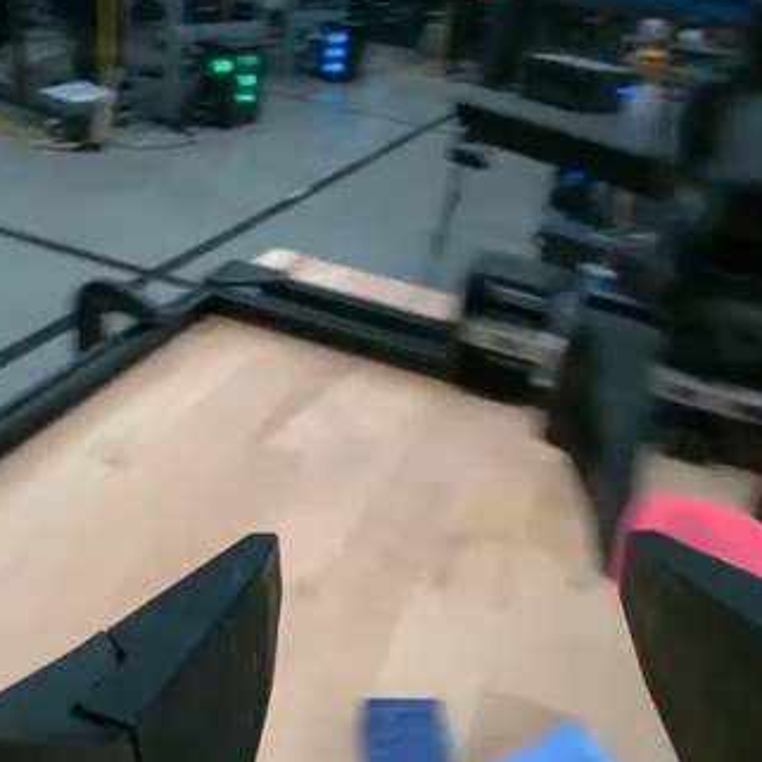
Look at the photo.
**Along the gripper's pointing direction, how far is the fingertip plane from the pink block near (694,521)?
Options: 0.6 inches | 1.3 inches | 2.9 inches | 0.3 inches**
2.9 inches

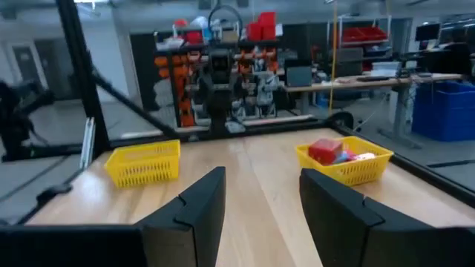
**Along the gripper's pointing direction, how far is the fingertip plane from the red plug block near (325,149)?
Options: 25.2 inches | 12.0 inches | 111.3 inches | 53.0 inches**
12.0 inches

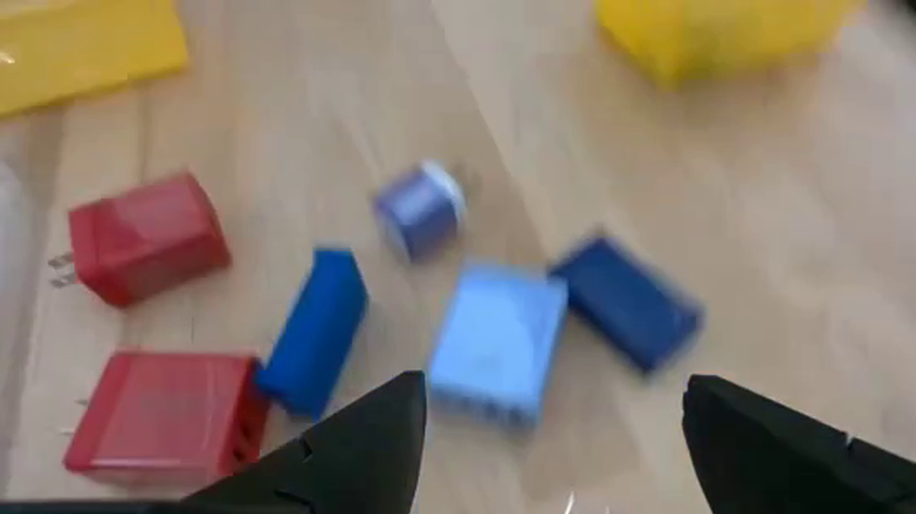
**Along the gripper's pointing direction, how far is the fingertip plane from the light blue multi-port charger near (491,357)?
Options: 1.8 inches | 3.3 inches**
3.3 inches

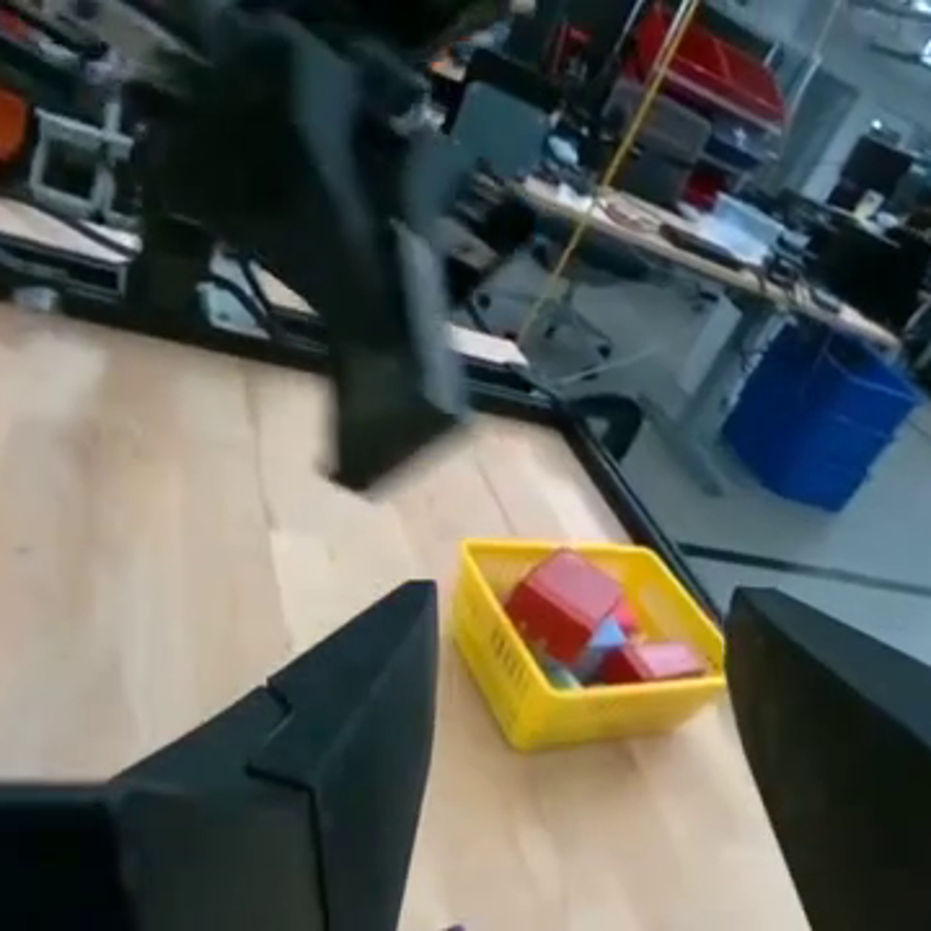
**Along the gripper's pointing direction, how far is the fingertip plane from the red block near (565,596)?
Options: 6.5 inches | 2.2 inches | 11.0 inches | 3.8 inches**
11.0 inches

